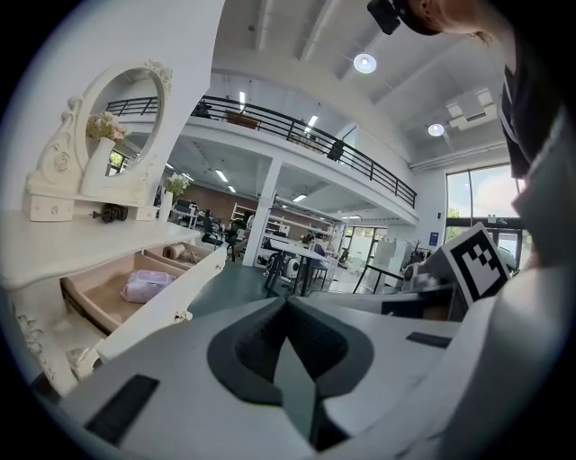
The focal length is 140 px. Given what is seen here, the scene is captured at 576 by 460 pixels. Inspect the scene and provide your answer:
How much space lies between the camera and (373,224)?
5213 millimetres

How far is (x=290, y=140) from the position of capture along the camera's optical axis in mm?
2940

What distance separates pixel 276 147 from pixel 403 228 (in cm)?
541.0

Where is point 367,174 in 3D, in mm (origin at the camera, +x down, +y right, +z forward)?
(-1517, 2376, 3445)

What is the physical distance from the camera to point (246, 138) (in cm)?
252.0

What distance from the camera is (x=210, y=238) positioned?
326.4 cm

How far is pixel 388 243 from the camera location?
14.816 ft

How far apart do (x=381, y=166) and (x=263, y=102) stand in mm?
4382

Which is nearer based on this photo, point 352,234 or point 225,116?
point 225,116

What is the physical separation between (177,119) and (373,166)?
4.582m

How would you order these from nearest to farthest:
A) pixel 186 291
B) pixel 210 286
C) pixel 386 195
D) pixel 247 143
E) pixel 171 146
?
pixel 186 291, pixel 171 146, pixel 210 286, pixel 247 143, pixel 386 195

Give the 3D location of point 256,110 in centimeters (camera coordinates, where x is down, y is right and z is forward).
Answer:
(-296.3, -73.6, 278.9)

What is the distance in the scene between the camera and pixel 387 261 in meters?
4.333

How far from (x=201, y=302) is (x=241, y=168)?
12.988 ft

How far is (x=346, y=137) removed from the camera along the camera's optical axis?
157.15 inches

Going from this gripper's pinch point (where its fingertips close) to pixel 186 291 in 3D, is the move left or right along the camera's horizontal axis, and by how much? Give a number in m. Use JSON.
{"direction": "left", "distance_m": 0.300}

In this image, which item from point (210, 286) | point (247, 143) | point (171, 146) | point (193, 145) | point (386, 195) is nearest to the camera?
point (171, 146)

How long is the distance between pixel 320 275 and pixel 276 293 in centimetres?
182.5

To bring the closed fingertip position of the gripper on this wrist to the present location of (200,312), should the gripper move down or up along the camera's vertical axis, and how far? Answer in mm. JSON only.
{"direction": "down", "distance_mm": 736}

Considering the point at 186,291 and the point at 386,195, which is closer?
the point at 186,291

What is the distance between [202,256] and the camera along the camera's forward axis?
2.244ft

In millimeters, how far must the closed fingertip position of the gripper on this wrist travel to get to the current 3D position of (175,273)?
487

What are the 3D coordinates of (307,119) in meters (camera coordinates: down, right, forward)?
(-3.835, 0.762, 4.027)

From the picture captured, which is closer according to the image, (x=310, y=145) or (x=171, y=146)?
(x=171, y=146)

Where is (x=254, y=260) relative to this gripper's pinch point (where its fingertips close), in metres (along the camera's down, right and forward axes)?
(0.639, -0.661, 2.600)

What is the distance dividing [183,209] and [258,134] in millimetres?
4320

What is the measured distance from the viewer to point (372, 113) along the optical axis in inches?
128.80
